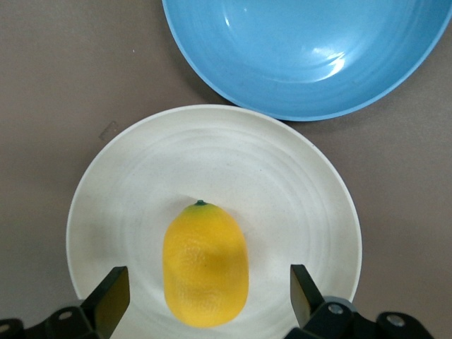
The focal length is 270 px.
the lemon camera range:
0.173 meters.
TCP lateral offset to the lemon:
Left: 0.003 meters.
move to the blue plate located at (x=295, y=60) in tool frame:
Right: 0.064 meters, then up: 0.138 meters, then forward: 0.062 meters.
EE vertical move in image to aim at the lemon:
Up.
